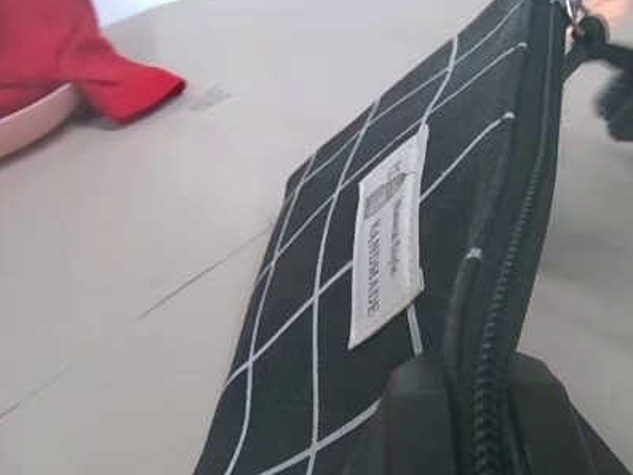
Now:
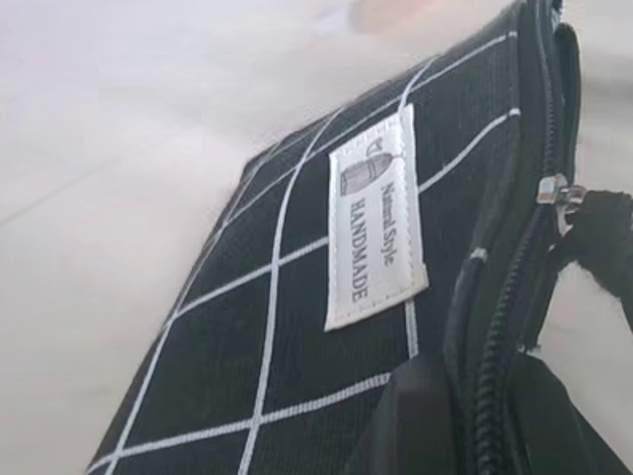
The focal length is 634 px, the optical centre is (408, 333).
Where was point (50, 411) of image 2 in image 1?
hidden
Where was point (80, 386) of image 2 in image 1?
hidden
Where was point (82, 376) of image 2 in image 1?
hidden
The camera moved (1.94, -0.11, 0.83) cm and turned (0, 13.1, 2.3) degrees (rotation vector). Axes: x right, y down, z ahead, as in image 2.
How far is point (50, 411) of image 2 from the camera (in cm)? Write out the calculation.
Same point in image 1: hidden, so can't triangulate
Depth by eye ≈ 18.5 cm
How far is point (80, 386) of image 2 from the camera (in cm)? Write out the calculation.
Same point in image 1: hidden, so can't triangulate
Depth by eye ≈ 19.3 cm
